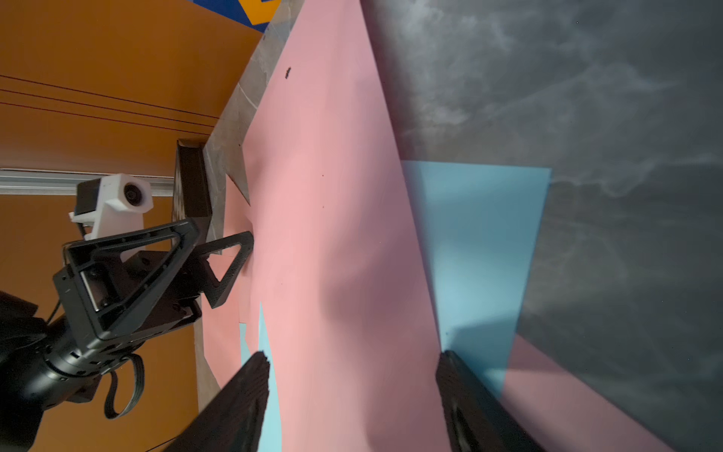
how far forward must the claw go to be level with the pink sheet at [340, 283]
The pink sheet at [340, 283] is 5.7 centimetres ahead.
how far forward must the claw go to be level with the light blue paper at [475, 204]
The light blue paper at [475, 204] is 2.0 centimetres ahead.
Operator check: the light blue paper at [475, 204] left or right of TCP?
Right!
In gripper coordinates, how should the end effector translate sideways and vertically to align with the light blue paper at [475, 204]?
To line the gripper up with the light blue paper at [475, 204] in its own frame, it should move 4.2 centimetres right and 5.3 centimetres up.
